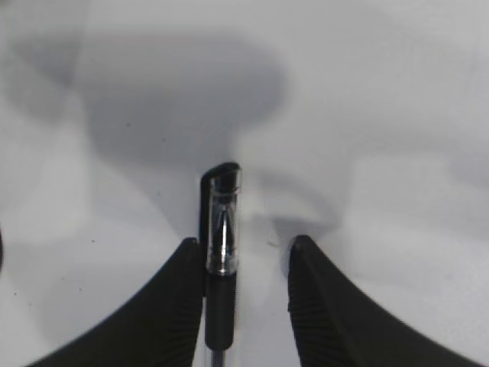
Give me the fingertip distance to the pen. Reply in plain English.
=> The pen is 2.5 cm away.
